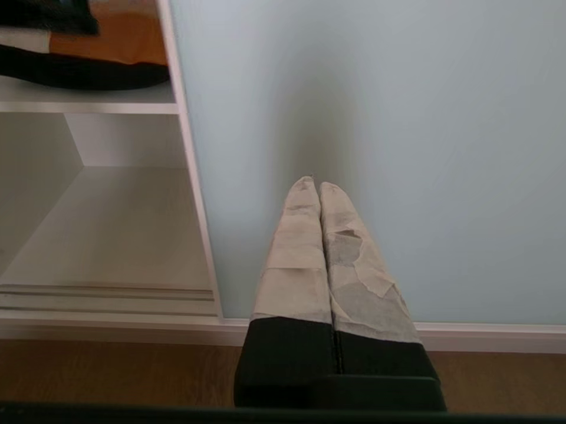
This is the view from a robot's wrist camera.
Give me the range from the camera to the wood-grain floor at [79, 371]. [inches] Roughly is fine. 32
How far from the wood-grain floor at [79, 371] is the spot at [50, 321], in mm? 123
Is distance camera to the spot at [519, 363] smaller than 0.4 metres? No
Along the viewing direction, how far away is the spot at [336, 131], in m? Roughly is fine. 0.51
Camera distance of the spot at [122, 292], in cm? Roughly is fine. 85
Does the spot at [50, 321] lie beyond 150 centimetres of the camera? No
